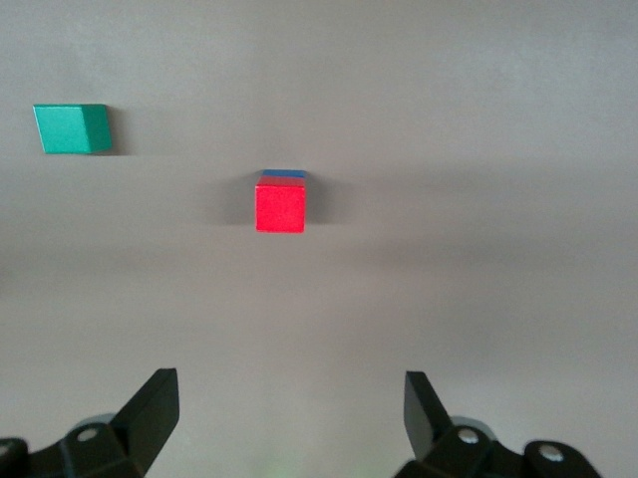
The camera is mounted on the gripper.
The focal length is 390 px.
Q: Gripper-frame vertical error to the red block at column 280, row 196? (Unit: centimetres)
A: 7.7 cm up
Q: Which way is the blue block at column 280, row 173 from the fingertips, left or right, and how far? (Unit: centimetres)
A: 3.3 cm to the left
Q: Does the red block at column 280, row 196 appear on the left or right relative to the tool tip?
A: left
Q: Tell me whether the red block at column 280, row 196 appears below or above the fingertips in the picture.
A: above
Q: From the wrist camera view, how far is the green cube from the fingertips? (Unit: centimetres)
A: about 37.8 cm
